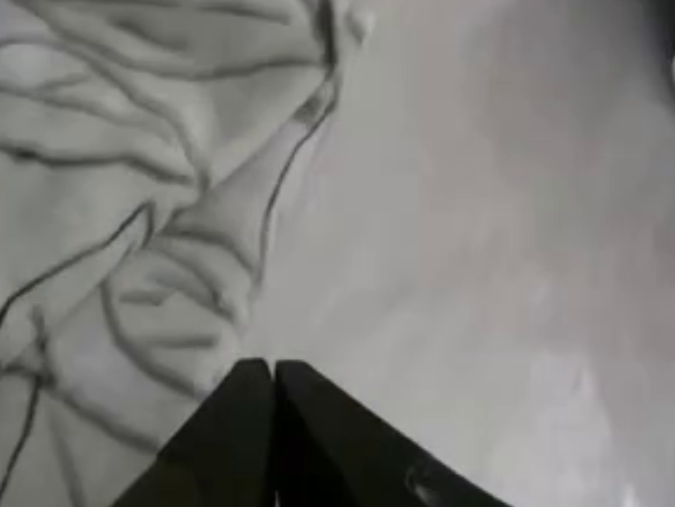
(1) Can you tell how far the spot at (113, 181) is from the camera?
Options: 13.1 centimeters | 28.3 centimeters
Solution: 13.1 centimeters
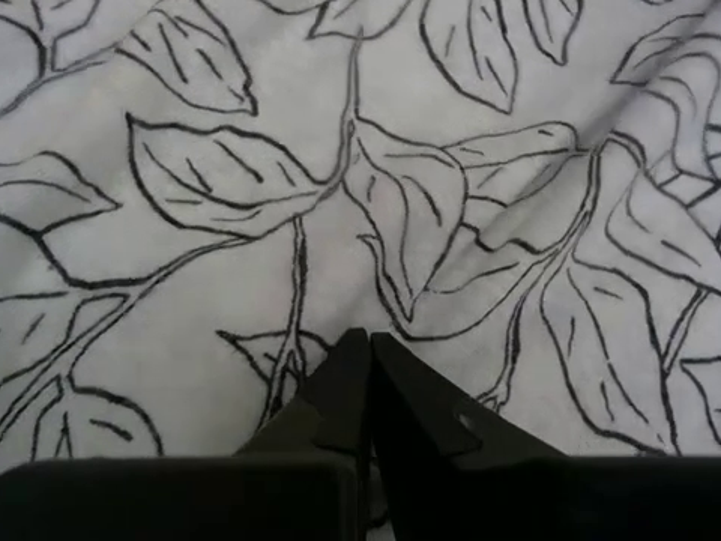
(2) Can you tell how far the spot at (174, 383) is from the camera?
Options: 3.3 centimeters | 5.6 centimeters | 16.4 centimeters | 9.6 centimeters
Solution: 9.6 centimeters
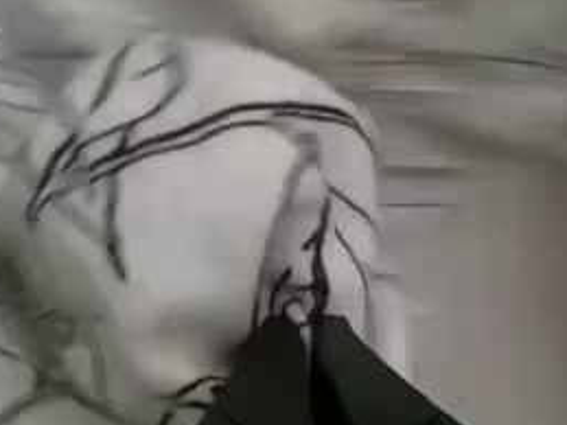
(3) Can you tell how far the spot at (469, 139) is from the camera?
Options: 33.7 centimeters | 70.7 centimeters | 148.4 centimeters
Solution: 33.7 centimeters
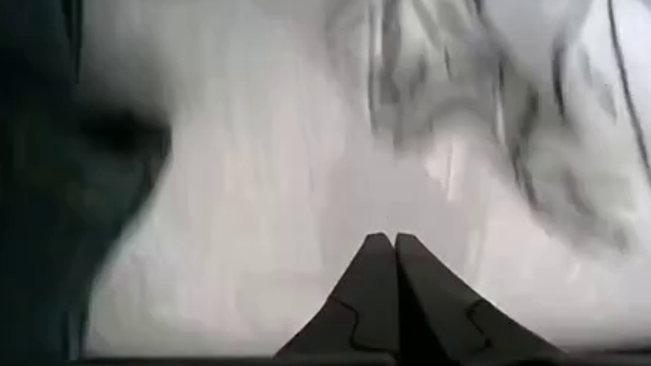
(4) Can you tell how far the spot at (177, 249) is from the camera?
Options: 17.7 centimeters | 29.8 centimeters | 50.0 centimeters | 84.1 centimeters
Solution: 17.7 centimeters
